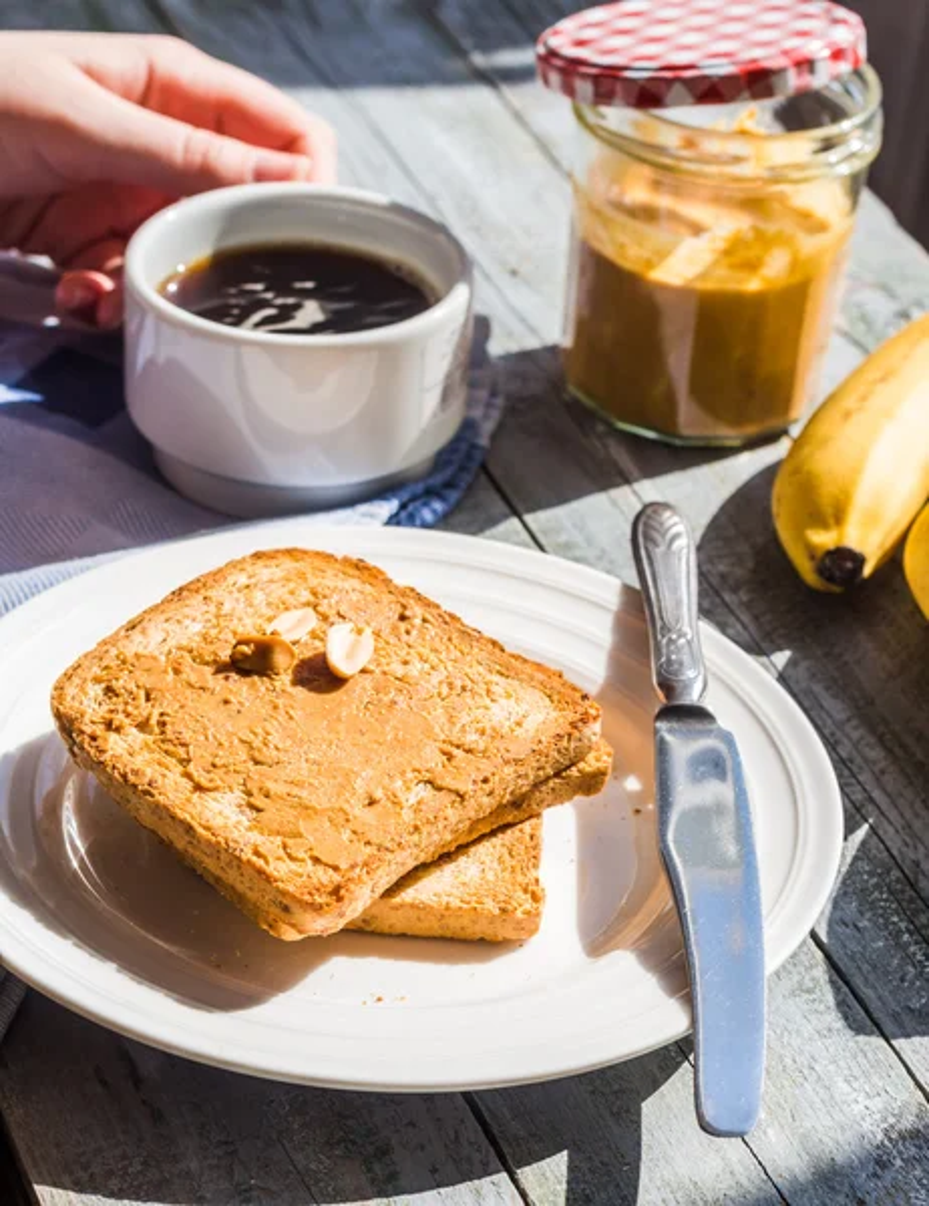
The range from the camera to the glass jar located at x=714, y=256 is 0.703 m.
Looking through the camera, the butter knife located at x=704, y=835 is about 0.561 m away.
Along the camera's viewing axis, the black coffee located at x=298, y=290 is 0.703 m out.
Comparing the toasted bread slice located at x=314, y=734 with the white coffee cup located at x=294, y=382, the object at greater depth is the white coffee cup.
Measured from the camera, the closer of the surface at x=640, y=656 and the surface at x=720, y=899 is the surface at x=720, y=899.
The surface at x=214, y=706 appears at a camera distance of 0.571 m.
